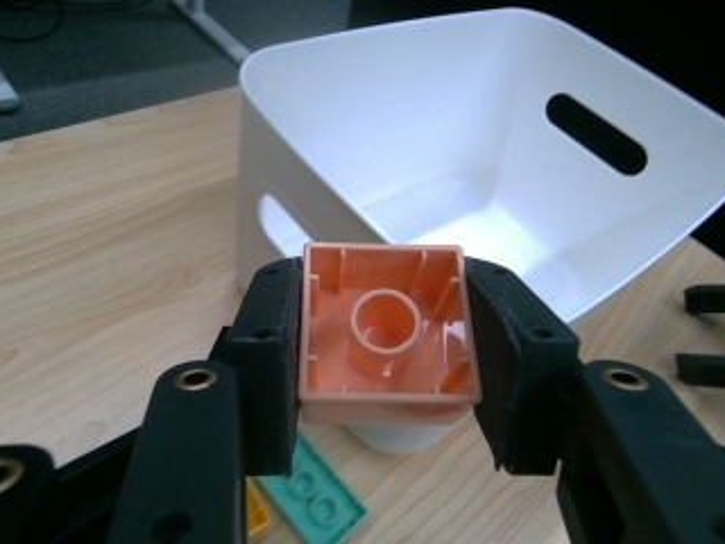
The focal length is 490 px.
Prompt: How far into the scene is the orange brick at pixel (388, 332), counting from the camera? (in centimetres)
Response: 10.3 centimetres

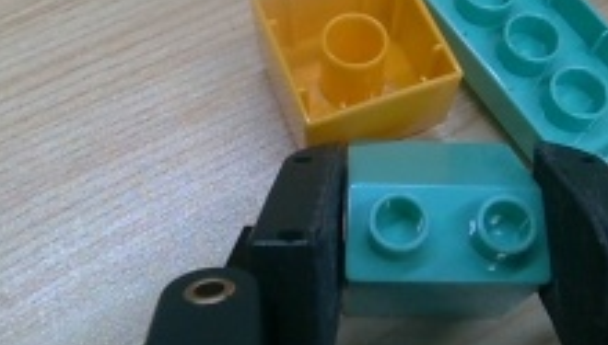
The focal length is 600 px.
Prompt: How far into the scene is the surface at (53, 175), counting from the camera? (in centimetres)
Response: 12.9 centimetres

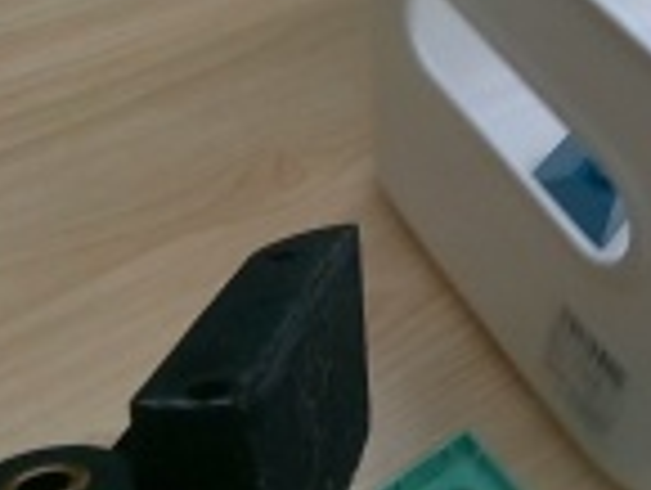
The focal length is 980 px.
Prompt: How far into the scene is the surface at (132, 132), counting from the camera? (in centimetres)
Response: 34.7 centimetres

